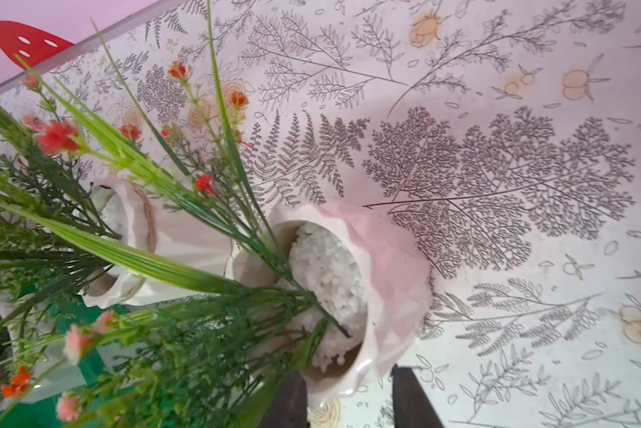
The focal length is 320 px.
Q1. Must the jaws be moved left so they line up with the pink-flowered pot at (389,283)? Yes or no?
A1. No.

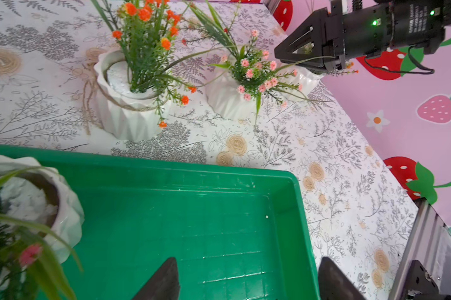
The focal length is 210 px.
Q2. Must the jaws be moved left so they line up with the potted gypsophila at (67,214)? Yes or no?
A2. Yes.

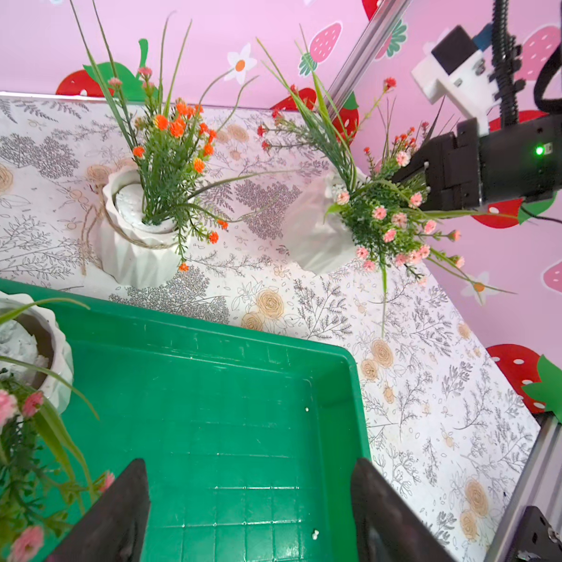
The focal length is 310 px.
Q3. Must the jaws be moved left so they line up with the orange-flowered pot at (130,248)? Yes or no?
A3. Yes.

